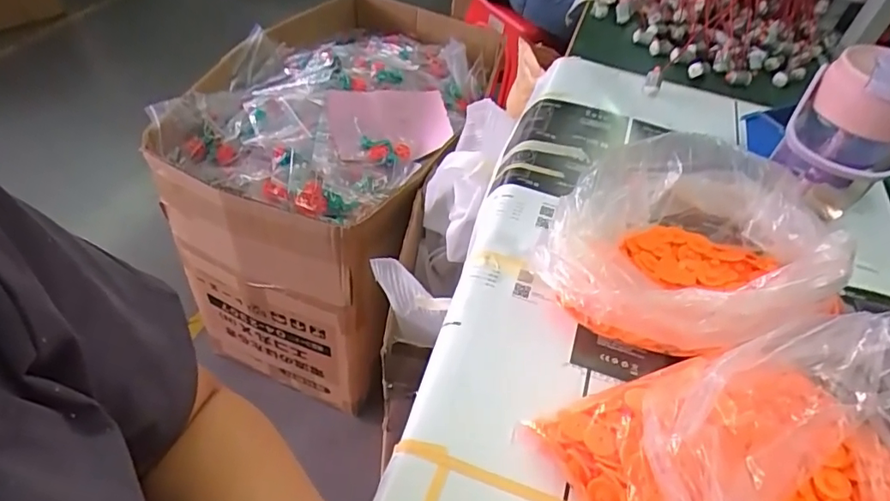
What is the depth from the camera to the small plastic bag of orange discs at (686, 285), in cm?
43.8
